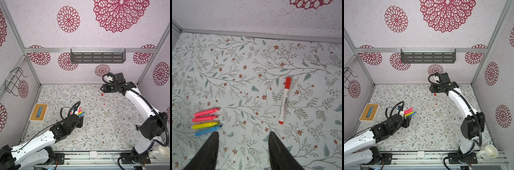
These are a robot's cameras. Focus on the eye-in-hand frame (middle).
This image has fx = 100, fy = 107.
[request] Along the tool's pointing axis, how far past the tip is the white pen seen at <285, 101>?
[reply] 18.6 centimetres
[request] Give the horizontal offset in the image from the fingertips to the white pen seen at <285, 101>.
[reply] 13.7 centimetres to the right
